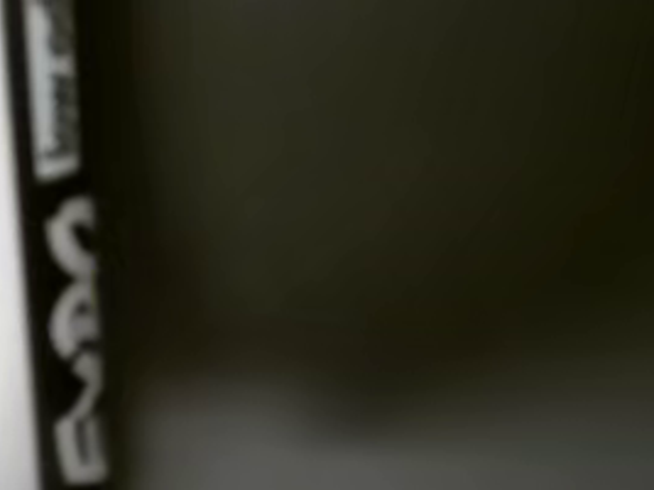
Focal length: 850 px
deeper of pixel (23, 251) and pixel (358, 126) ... Pixel (358, 126).
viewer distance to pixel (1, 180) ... 0.072 m.
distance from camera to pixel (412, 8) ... 0.091 m.
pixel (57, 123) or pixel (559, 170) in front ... Pixel (57, 123).
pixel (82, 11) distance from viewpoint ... 0.086 m.
